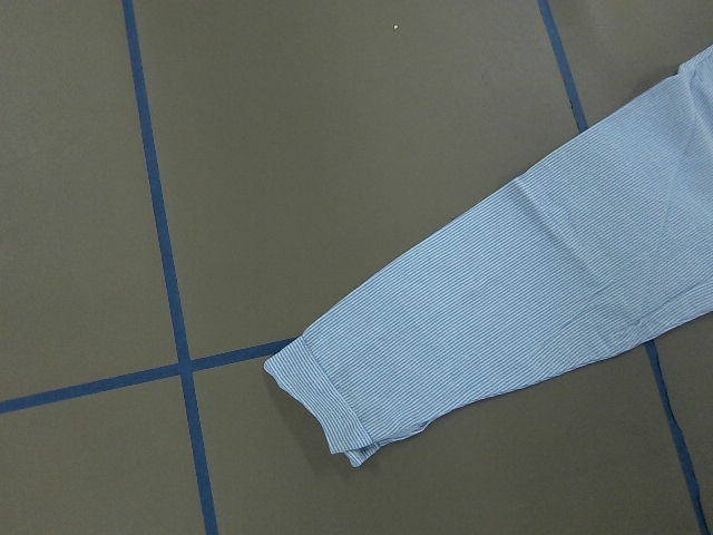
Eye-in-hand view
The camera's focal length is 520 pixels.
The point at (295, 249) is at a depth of 461 millimeters.
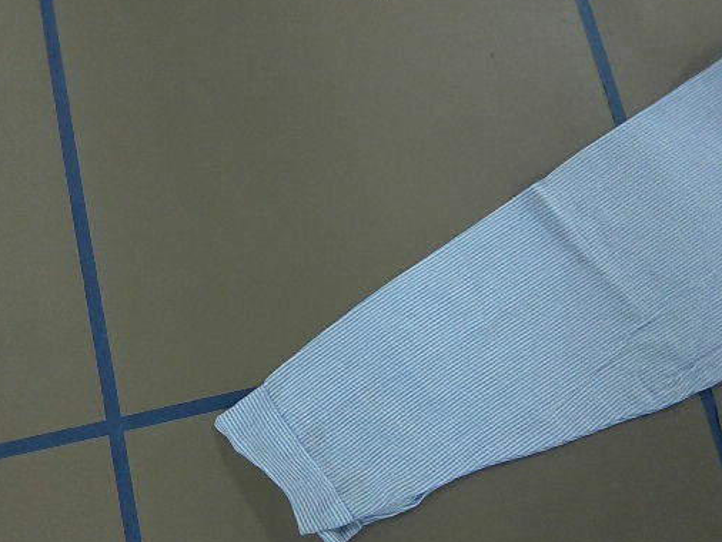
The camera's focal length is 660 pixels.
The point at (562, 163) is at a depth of 495 millimeters.
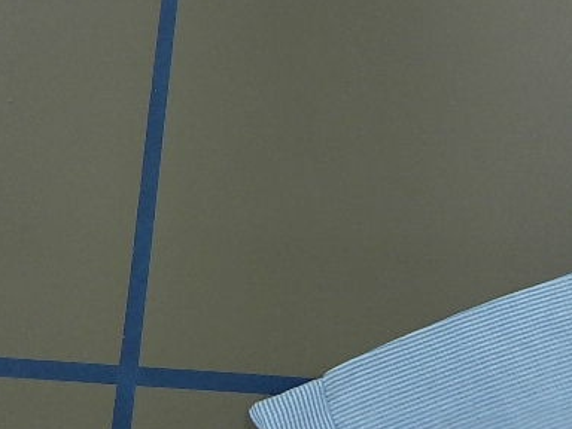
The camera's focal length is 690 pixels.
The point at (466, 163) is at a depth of 406 millimeters.
